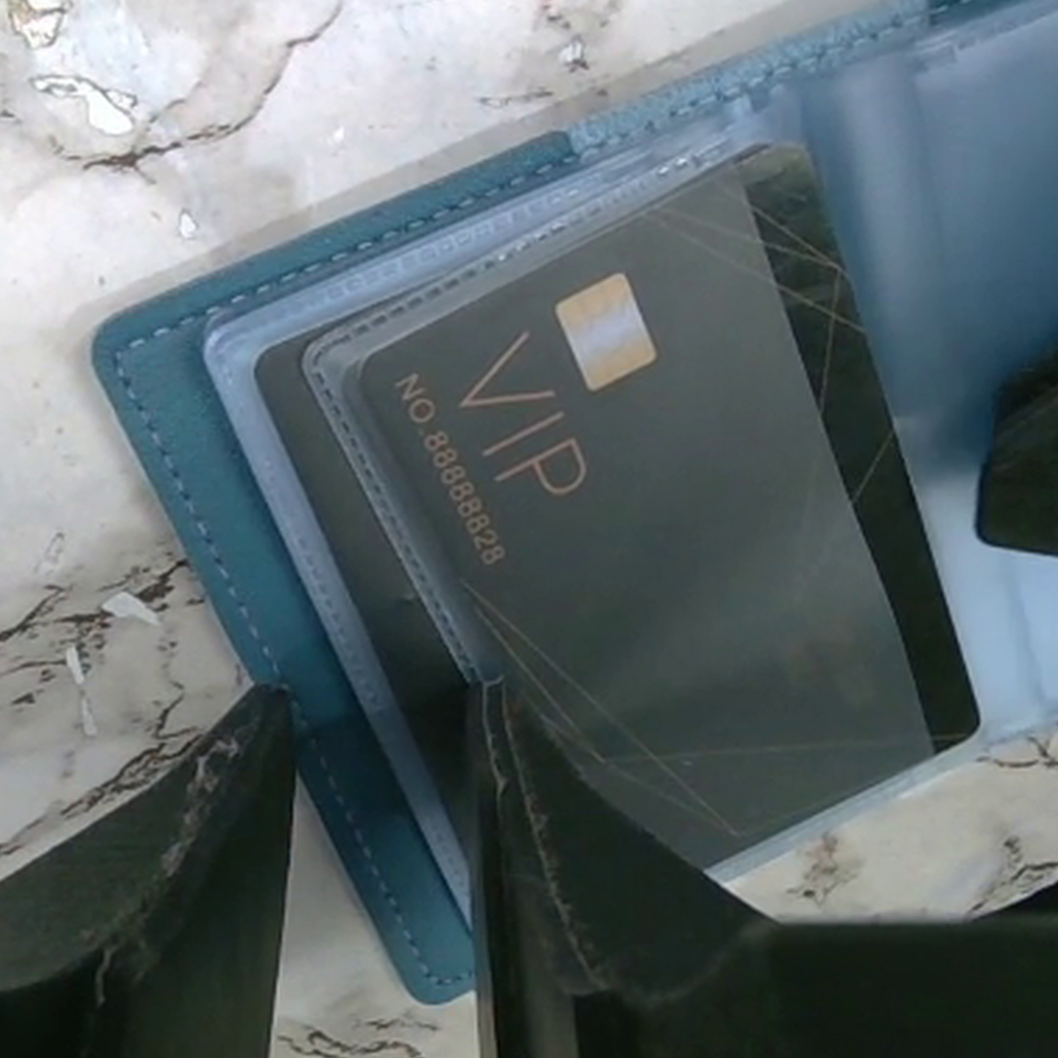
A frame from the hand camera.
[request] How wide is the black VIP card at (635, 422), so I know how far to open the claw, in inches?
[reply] 2.1 inches.
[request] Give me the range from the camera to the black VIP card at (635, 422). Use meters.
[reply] 0.140 meters.
